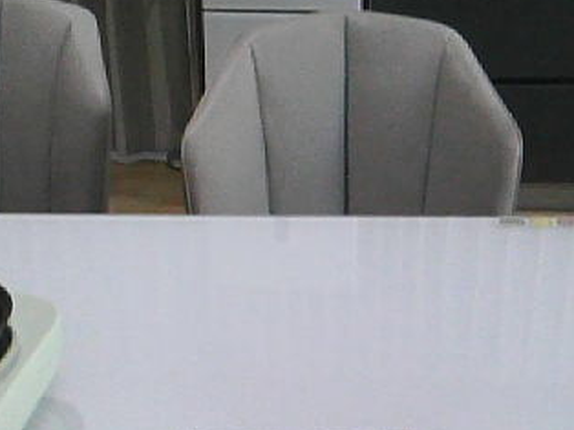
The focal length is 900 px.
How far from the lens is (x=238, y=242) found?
90.9cm

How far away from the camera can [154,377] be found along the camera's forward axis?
0.620 m

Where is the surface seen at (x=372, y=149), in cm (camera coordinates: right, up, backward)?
(12.9, 10.0, -137.4)

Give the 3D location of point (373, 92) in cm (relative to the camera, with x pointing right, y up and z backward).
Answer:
(13.1, 18.5, -137.5)

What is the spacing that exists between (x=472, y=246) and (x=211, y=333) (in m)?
0.327

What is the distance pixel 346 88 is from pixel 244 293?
2.265 feet

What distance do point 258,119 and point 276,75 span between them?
76 mm

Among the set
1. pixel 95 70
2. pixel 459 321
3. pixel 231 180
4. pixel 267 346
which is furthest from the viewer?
pixel 95 70

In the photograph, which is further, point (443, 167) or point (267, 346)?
point (443, 167)

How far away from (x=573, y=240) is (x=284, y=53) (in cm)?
62.0

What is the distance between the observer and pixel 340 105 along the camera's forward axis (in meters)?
1.398

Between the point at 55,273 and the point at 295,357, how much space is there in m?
0.280

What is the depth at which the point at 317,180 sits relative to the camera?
4.523 ft

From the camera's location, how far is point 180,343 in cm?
67.5

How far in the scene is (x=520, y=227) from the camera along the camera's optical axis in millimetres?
959

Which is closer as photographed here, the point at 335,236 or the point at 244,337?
the point at 244,337

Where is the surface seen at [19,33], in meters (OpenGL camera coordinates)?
(-0.458, 0.308, -1.559)

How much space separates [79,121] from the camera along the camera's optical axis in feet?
4.885

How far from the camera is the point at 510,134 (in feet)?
4.135

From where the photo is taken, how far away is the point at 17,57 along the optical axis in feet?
5.106

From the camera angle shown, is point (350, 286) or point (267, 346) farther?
point (350, 286)

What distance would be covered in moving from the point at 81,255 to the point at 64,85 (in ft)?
2.338

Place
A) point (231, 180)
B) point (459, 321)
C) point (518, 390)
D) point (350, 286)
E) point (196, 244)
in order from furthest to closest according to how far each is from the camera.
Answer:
point (231, 180) > point (196, 244) > point (350, 286) > point (459, 321) > point (518, 390)
